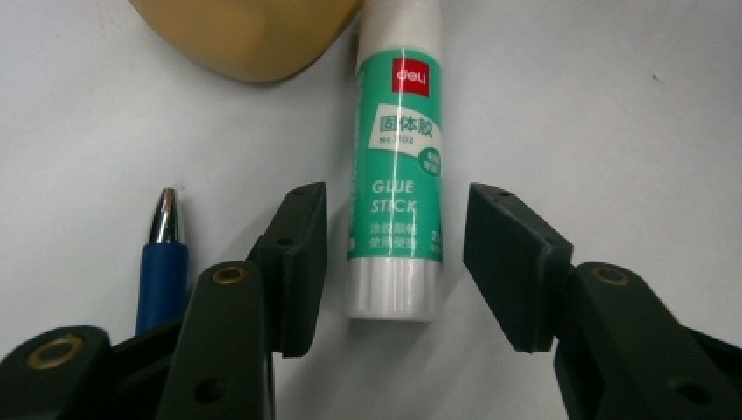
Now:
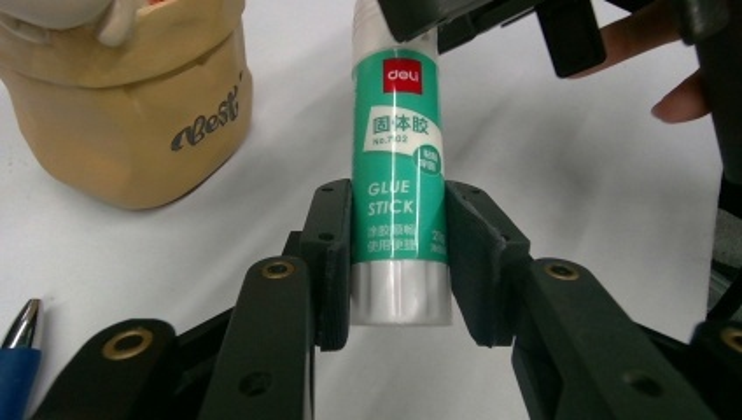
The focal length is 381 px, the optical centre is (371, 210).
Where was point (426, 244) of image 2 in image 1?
moved
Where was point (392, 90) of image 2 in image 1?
moved
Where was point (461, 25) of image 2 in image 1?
moved
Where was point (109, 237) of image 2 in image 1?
[230, 116]
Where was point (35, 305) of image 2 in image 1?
[171, 196]
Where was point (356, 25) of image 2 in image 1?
moved
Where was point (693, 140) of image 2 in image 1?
out of view
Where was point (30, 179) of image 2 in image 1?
[129, 43]
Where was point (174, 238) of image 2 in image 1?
[304, 118]
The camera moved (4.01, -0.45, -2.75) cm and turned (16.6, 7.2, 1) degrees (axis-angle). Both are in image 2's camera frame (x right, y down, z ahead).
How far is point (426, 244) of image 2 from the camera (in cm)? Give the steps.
Same point in image 1: it moved, so can't triangulate
Depth ≈ 8.3 cm
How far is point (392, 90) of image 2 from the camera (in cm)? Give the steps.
Same point in image 1: it moved, so can't triangulate
Depth ≈ 8.9 cm
